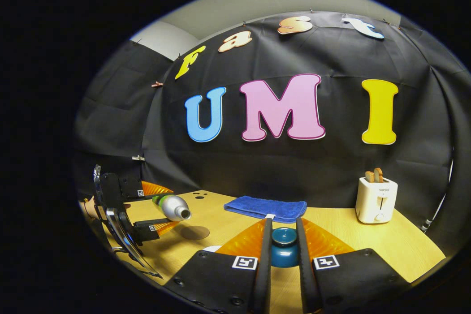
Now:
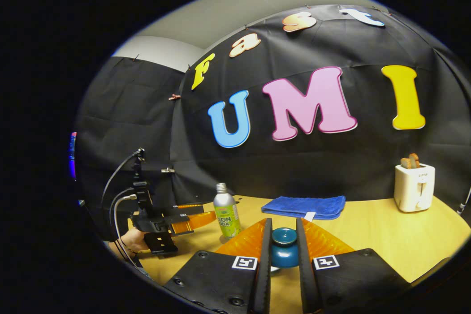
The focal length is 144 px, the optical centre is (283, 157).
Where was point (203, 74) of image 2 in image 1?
[189, 65]
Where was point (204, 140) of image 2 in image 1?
[176, 132]
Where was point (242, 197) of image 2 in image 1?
[208, 192]
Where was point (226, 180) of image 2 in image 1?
[193, 174]
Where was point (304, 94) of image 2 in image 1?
[278, 98]
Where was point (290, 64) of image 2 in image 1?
[273, 67]
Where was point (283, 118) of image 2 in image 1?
[254, 119]
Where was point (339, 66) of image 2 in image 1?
[320, 74]
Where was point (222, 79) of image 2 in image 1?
[205, 72]
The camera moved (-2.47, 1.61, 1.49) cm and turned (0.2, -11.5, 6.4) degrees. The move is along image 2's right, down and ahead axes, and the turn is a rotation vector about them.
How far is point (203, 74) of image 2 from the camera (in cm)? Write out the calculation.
Same point in image 1: (189, 65)
Lens distortion: too large to triangulate
Depth by eye ~ 90.1 cm
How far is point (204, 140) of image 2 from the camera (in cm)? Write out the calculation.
Same point in image 1: (176, 132)
Lens distortion: too large to triangulate
Depth by eye ~ 95.6 cm
